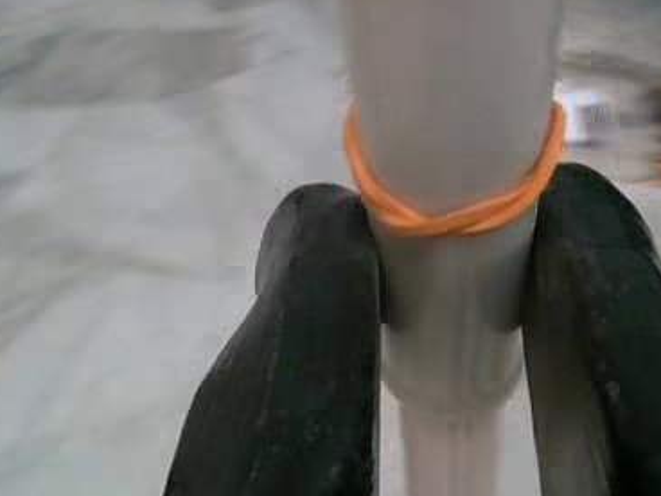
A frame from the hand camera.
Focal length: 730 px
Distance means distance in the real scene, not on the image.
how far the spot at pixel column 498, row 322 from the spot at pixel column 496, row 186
1.1 inches
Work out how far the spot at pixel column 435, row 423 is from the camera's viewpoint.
4.6 inches
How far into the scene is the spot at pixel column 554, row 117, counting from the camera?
2.9 inches
